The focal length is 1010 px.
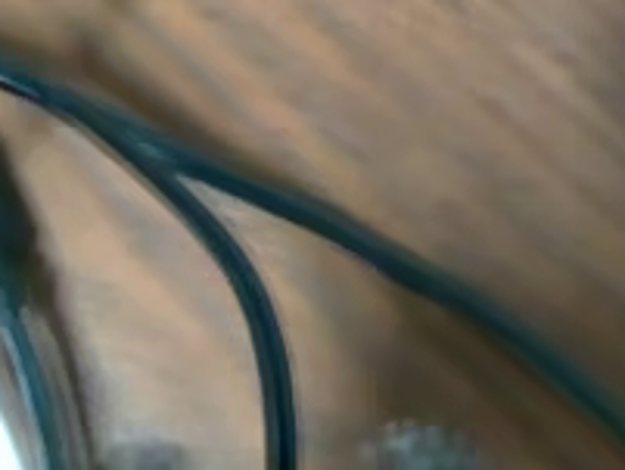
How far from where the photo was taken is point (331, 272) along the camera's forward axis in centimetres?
16.5

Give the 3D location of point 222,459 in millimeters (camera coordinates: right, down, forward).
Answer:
(-14, 35, 158)

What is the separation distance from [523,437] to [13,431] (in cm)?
8.0

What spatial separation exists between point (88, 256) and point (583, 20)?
93 mm

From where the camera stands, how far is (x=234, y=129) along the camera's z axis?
0.550 feet

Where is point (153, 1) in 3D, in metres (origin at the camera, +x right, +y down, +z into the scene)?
(-0.027, -0.040, 0.170)

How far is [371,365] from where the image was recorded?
6.40 inches

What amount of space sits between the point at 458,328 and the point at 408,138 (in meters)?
0.032

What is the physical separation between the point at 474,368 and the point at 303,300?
2.9cm

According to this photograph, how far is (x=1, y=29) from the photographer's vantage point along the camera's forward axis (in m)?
0.168

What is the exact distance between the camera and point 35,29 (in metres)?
0.168

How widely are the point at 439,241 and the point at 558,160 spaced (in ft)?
0.081

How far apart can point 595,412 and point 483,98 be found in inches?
2.14

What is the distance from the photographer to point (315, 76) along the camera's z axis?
0.170m

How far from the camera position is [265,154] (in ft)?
0.549

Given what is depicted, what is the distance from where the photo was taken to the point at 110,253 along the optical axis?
0.534 feet

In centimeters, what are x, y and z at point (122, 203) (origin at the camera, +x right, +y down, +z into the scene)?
(-3.1, -0.5, 16.4)

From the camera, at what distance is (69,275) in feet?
0.530
